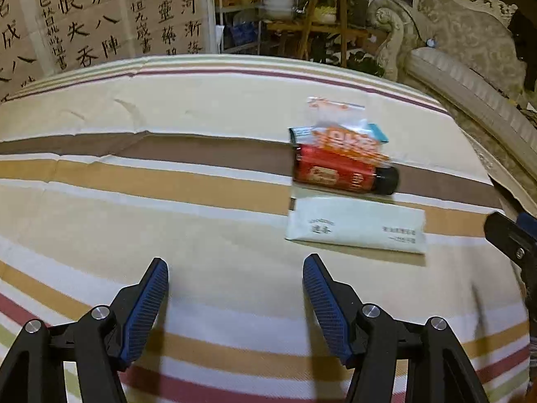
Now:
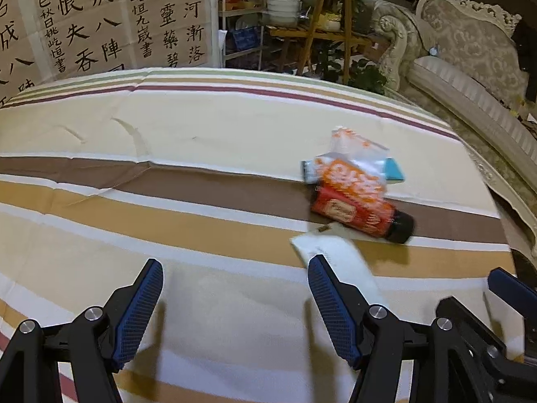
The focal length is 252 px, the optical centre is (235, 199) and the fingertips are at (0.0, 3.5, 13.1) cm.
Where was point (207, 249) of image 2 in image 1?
[197, 200]
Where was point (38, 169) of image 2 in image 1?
[43, 146]
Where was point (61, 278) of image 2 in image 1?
[61, 234]
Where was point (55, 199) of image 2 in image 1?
[59, 169]
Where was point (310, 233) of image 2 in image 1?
[295, 187]
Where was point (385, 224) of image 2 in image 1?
[369, 180]
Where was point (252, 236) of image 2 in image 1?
[240, 189]
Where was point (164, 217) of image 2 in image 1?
[158, 175]
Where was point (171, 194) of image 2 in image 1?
[166, 156]
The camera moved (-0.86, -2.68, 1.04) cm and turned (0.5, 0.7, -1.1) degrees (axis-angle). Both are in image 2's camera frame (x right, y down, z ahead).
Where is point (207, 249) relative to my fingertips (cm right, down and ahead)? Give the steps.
In image 1: (197, 200)
Lens distortion: small
Without the rotation = (197, 200) rotated by (-0.5, -0.7, 1.1) degrees = (194, 201)
Disparity in y = 201 - 249 = -48 px
Pixels from centre = 201 - 199 = 2 px
Depth = (focal length * move down - pixels from centre * move ahead) / disparity = (252 * (-2.68) - 2 * 1.04) / (-48) = (-675.36 - 2.08) / (-48) = -677.44 / (-48) = 14.1 cm
Right of the camera = (x - centre x) * depth / focal length = (207 - 235) * 14.1 / 252 = -1.6 cm
Down from the camera = (y - centre y) * depth / focal length = (249 - 199) * 14.1 / 252 = 2.8 cm
From the fingertips = (right, down, depth) - fingertips = (-1.6, 2.8, 14.1) - (0.0, 3.5, 13.1) = (-1.6, -0.7, 1.0) cm
Between the fingers? maybe
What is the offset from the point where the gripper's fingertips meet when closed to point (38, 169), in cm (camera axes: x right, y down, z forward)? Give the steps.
In image 1: (43, 146)
Lens distortion: too large to triangulate
Estimated depth ≈ 18.5 cm
Right of the camera ≈ -18.7 cm
Down from the camera ≈ -2.9 cm
From the fingertips = (right, down, depth) - fingertips = (-18.7, -2.9, 18.5) - (0.0, 3.5, 13.1) = (-18.7, -6.4, 5.4) cm
Between the fingers? no
